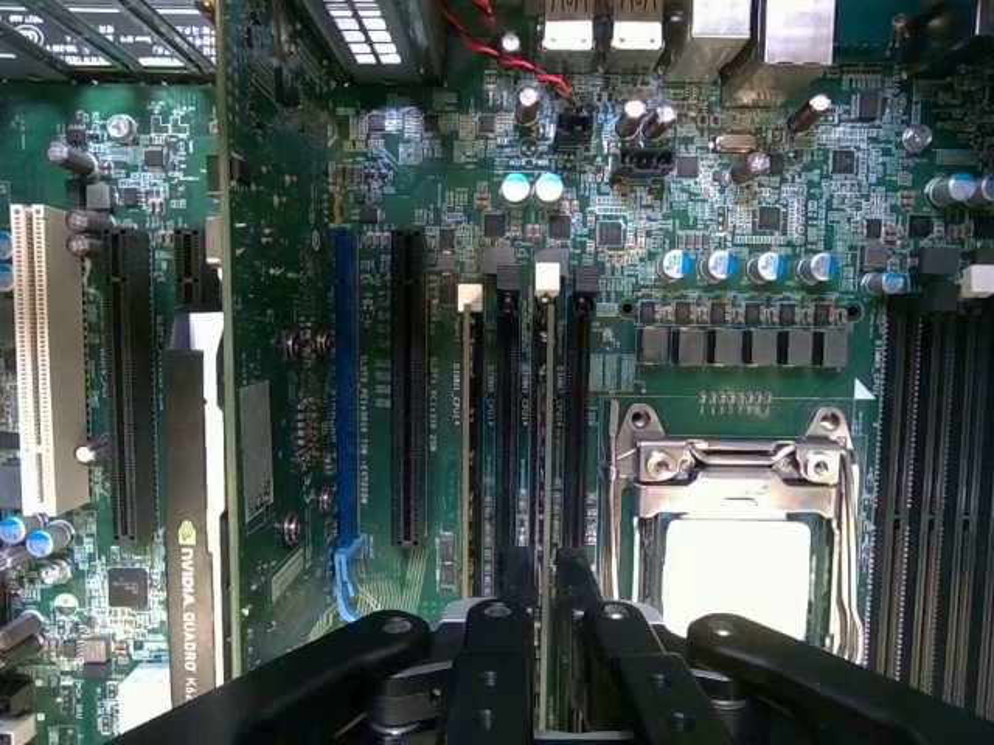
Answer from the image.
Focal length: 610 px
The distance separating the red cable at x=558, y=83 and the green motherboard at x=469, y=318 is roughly 0.063 metres.
